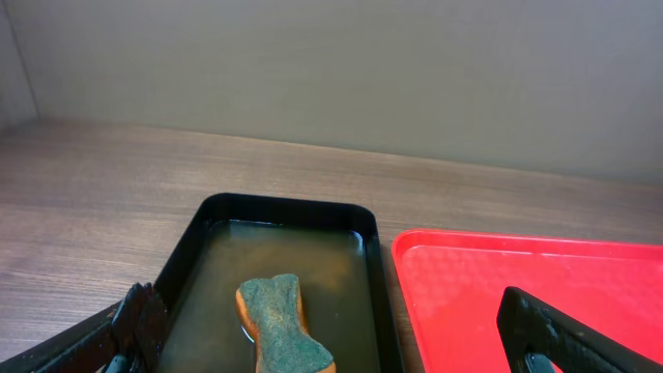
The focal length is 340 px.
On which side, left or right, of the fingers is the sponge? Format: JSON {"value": "left"}
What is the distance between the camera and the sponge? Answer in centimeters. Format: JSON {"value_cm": 26.8}
